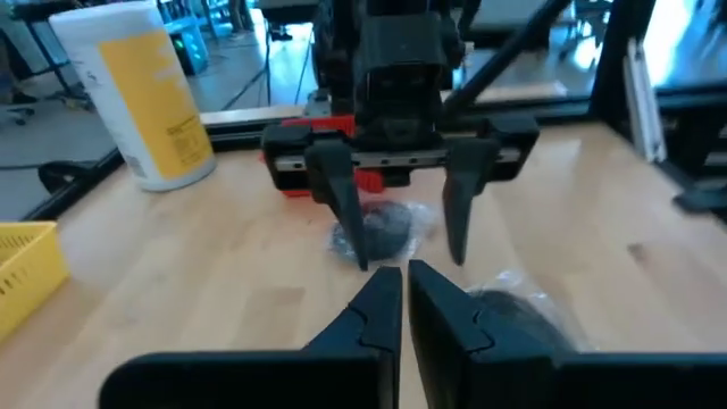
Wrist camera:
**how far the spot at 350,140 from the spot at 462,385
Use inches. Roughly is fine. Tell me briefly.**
Measured point to point, the spot at 350,140 and the spot at 462,385 are 8 inches apart.

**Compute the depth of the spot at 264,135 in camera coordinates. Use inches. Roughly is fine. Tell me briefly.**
Looking through the camera, the spot at 264,135 is about 9 inches away.

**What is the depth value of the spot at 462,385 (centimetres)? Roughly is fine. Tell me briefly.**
In camera coordinates, the spot at 462,385 has a depth of 6 centimetres.

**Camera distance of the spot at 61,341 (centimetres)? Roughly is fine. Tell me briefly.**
Measured from the camera, the spot at 61,341 is 30 centimetres away.

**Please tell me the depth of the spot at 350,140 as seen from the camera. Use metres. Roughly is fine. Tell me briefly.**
The distance between the lens and the spot at 350,140 is 0.25 metres.

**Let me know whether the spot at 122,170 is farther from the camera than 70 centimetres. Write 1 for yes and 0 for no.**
0

